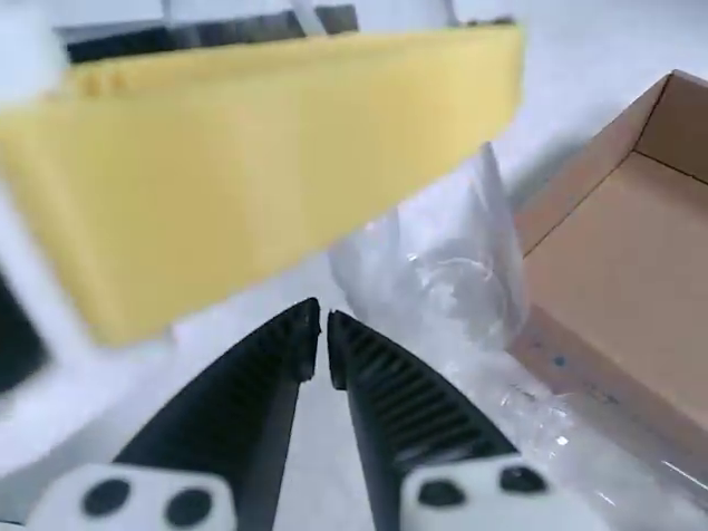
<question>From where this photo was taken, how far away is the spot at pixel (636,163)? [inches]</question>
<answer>11.6 inches from the camera.</answer>
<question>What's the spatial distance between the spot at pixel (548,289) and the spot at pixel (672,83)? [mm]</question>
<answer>Roughly 131 millimetres in a straight line.</answer>
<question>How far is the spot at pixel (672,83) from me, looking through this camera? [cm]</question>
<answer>Roughly 26.5 centimetres.</answer>
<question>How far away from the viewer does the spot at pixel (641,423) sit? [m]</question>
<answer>Maybe 0.213 metres.</answer>
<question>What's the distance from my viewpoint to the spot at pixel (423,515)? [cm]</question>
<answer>7.1 centimetres.</answer>
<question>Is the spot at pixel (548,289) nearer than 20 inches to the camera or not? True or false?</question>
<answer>true</answer>
